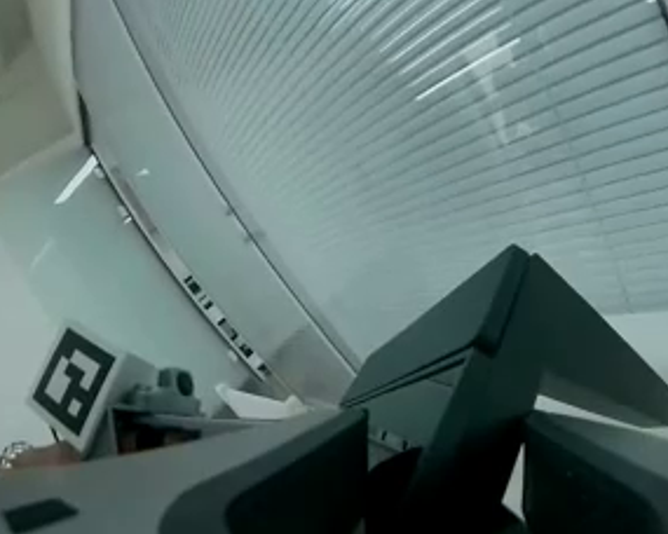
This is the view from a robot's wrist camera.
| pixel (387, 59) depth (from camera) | 452mm |
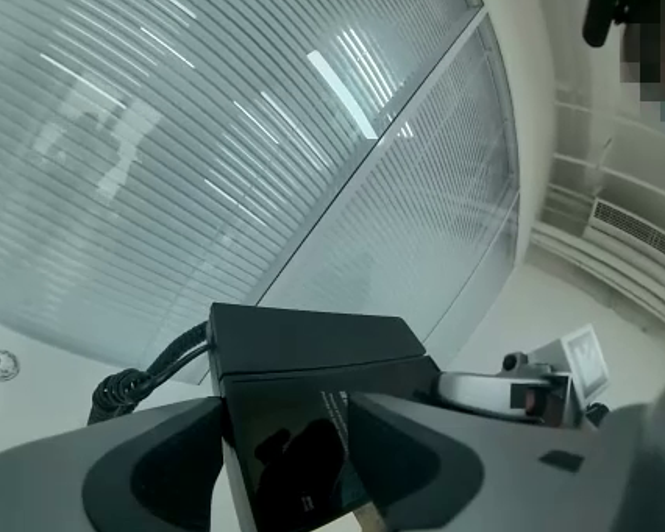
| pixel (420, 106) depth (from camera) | 609mm |
